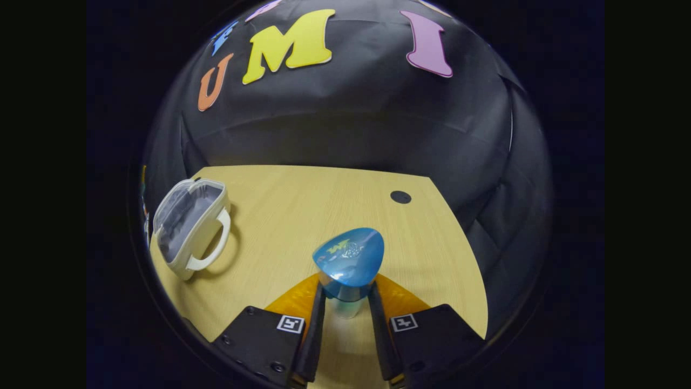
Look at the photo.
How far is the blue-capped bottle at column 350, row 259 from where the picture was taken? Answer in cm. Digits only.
9.1
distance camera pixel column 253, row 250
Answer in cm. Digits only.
29.2
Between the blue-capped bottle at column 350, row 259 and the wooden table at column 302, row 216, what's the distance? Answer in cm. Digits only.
30.1
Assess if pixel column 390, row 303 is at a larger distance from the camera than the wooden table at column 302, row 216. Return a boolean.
false
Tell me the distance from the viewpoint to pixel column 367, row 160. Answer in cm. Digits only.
59.5
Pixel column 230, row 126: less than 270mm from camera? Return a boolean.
false
